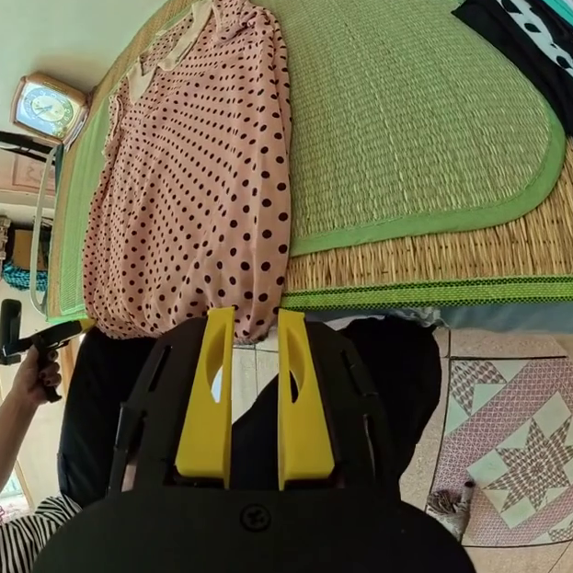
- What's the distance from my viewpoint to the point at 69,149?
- The depth is 34.1 in.
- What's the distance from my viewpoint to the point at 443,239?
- The depth is 5.4 in.
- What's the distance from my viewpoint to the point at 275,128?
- The depth is 7.4 in.
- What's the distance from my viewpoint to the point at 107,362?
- The depth is 15.2 in.
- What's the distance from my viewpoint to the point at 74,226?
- The depth is 24.7 in.
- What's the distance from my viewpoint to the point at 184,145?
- The depth is 11.1 in.
